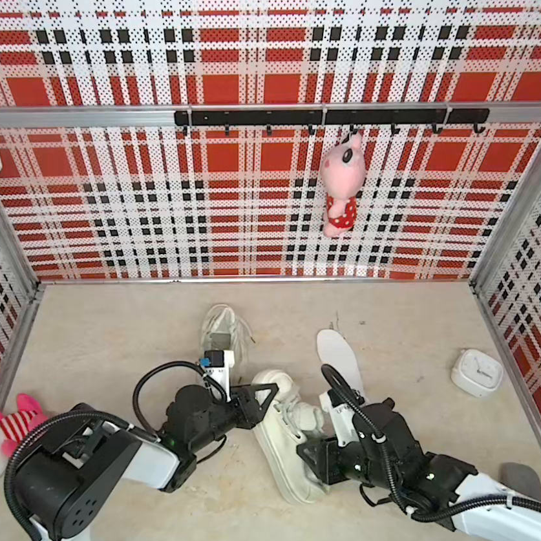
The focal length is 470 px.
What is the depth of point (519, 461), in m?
0.927
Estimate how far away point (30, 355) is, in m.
1.103
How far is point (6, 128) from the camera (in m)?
0.953
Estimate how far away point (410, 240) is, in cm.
120.1
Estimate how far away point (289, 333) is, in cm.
114.4
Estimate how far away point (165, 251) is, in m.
1.234
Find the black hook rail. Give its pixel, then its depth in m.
(307, 116), 0.902 m
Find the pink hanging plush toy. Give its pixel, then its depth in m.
(341, 169), 0.914 m
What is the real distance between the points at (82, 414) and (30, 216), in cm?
73.7
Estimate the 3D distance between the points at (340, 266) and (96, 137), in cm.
67.9
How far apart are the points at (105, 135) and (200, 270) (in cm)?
43.1
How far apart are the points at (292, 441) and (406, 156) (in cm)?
64.9
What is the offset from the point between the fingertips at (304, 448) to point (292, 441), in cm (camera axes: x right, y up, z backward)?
-1.9, 0.8, -1.5
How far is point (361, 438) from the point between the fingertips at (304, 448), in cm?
19.7
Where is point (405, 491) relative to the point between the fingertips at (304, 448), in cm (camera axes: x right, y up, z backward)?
10.0, -0.2, 21.3
